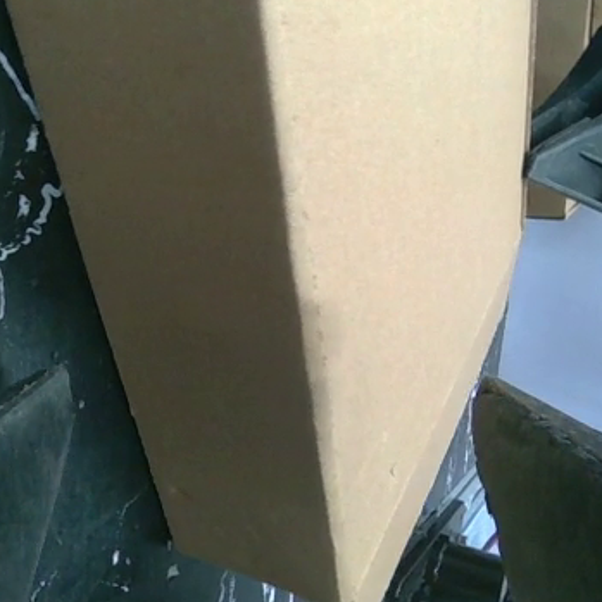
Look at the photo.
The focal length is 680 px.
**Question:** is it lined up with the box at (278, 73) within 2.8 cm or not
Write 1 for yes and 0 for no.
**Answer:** 0

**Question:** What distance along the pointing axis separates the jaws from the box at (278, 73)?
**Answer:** 3 cm along the approach axis.

